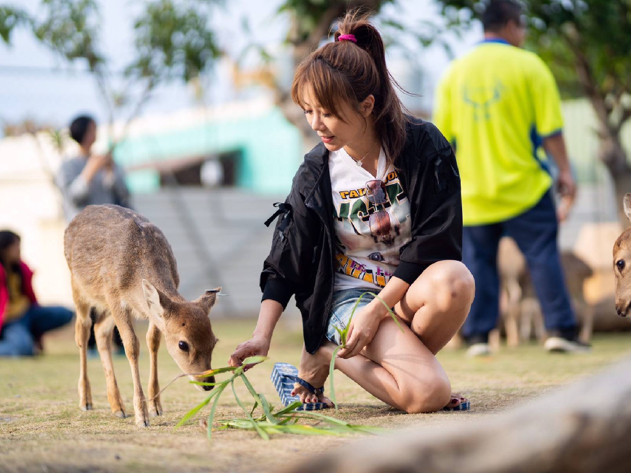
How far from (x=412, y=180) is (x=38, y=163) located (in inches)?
474

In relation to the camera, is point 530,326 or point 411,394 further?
point 530,326

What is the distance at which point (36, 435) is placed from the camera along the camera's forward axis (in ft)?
10.2

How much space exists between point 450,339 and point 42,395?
2420 mm

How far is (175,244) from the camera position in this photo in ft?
42.5

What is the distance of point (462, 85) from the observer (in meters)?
6.25

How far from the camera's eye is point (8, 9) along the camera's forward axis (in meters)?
8.63

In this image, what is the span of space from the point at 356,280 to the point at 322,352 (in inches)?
15.2

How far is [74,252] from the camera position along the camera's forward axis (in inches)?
168

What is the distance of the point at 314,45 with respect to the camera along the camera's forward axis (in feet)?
23.0

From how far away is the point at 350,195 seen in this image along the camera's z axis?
3.71 meters

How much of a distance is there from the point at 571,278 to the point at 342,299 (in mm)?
6031

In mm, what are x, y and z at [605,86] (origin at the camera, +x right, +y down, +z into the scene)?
(3766, -1941, 10057)

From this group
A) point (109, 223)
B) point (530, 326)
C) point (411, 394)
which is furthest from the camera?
point (530, 326)

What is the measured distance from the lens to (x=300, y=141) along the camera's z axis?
15014 millimetres

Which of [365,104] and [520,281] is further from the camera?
[520,281]

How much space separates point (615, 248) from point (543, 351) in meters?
2.67

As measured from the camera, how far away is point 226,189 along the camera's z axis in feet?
46.9

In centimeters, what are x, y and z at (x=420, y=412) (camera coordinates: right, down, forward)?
(47, 78, 346)

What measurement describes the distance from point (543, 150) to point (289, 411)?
4.11m

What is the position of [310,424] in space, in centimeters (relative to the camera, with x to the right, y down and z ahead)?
(-2, 76, 318)

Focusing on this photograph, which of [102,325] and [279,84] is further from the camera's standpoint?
[279,84]

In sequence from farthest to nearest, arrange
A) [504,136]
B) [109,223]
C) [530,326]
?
[530,326]
[504,136]
[109,223]
